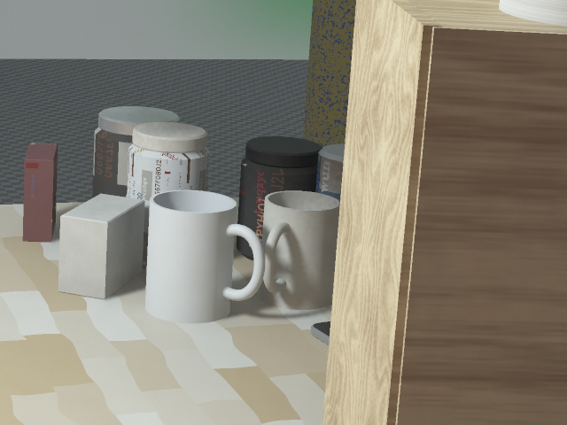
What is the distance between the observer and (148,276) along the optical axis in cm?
135.1

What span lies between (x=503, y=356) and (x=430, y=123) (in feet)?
0.45

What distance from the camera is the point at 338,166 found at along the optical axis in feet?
4.77

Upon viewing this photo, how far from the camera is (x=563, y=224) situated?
80.3 cm

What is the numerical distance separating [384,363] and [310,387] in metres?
0.38

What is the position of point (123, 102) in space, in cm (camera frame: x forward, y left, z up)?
(522.4, 54.4, 37.5)

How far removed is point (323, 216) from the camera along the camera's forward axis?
1.37 metres

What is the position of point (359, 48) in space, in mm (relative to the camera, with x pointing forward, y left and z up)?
(950, -47, 102)

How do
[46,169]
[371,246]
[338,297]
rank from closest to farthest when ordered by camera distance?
1. [371,246]
2. [338,297]
3. [46,169]

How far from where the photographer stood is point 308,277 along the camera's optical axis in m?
1.39

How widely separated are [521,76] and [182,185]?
2.317 feet

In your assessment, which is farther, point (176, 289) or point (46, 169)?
point (46, 169)

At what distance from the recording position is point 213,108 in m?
5.22

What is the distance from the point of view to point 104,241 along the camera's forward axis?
53.82 inches

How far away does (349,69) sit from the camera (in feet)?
13.41

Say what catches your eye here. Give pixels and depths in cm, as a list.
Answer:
- block (101, 245): 136.9 cm

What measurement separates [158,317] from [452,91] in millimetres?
621

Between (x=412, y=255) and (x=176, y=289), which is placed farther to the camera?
(x=176, y=289)
